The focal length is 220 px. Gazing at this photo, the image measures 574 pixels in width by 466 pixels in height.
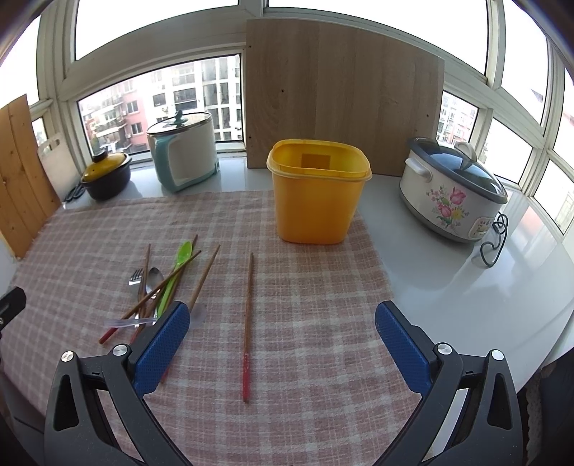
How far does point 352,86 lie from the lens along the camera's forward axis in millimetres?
428

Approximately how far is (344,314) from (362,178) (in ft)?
0.592

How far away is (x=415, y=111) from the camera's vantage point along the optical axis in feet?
1.483

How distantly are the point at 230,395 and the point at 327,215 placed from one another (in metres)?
0.270

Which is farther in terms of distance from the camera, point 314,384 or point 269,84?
point 269,84

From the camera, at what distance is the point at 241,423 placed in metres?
0.172

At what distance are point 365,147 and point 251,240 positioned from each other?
0.399 m

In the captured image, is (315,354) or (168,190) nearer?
(315,354)

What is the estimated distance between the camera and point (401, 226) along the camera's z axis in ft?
1.351

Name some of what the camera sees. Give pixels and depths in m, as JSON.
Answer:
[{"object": "floral slow cooker", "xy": [454, 190], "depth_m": 0.305}, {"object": "empty yellow plastic container", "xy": [318, 190], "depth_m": 0.279}]

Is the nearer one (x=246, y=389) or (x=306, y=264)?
(x=246, y=389)

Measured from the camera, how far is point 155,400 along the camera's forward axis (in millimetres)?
176

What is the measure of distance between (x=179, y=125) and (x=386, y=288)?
52.6 cm

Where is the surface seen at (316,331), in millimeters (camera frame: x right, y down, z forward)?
(42, 116, 257)

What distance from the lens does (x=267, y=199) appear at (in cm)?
45.4

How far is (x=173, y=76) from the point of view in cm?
46.2

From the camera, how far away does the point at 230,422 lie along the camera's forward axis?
0.172 metres

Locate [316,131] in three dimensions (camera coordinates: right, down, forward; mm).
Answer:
(84, -268, 504)
